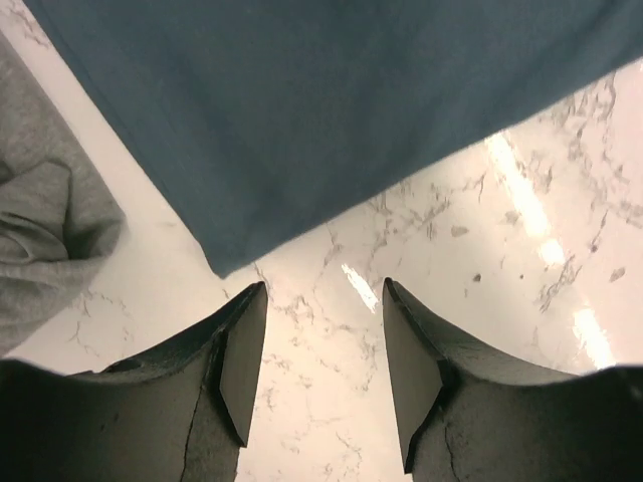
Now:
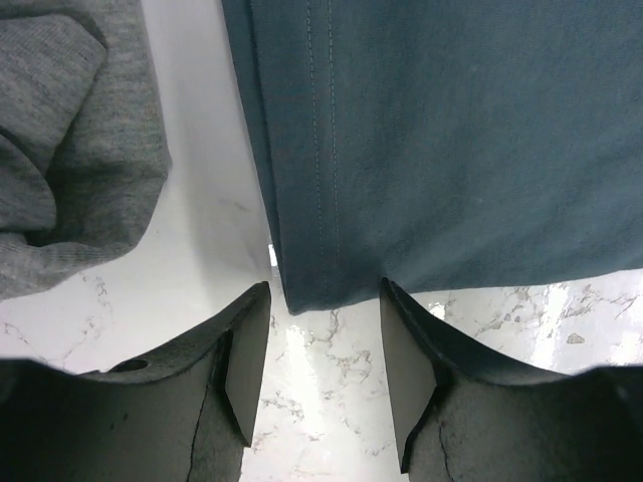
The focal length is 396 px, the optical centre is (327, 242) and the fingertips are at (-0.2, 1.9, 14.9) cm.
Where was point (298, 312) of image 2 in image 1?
[225, 276]
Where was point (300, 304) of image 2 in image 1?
[223, 269]
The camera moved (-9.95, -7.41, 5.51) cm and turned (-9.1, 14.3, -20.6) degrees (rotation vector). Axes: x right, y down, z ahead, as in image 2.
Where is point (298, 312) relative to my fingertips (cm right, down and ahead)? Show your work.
Match in image 1: (225, 276)
Lens distortion: small
Without the rotation = (225, 276) rotated by (9.1, -14.3, 20.6) degrees = (116, 153)
Shift in x = 116 - 298 = -182 px
Pixels from centre = 116 - 327 = -211 px
Depth = (focal length * move right - pixels from centre * move ahead) / shift = (396 * (-9.95) - (-211) * 5.51) / (-182) = (-3940.2 - (-1162.61)) / (-182) = -2777.59 / (-182) = 15.3 cm
Right of the camera = (x - centre x) * depth / focal length = (298 - 327) * 15.3 / 396 = -1.1 cm
Down from the camera = (y - centre y) * depth / focal length = (312 - 242) * 15.3 / 396 = 2.7 cm
From the fingertips = (right, down, depth) - fingertips = (-1.1, 2.7, 15.3) - (-0.2, 1.9, 14.9) = (-0.9, 0.8, 0.4) cm
Between the fingers? yes
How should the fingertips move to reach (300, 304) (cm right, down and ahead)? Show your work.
Match in image 1: (223, 269)
Lens distortion: small
Without the rotation = (223, 269) rotated by (9.1, -14.3, 20.6) degrees = (116, 144)
Shift in x = 116 - 300 = -184 px
Pixels from centre = 116 - 327 = -211 px
Depth = (focal length * move right - pixels from centre * move ahead) / shift = (396 * (-9.95) - (-211) * 5.51) / (-184) = (-3940.2 - (-1162.61)) / (-184) = -2777.59 / (-184) = 15.1 cm
Right of the camera = (x - centre x) * depth / focal length = (300 - 327) * 15.1 / 396 = -1.0 cm
Down from the camera = (y - centre y) * depth / focal length = (304 - 242) * 15.1 / 396 = 2.4 cm
From the fingertips = (right, down, depth) - fingertips = (-1.0, 2.4, 15.1) - (-0.2, 1.9, 14.9) = (-0.8, 0.5, 0.2) cm
Between the fingers? yes
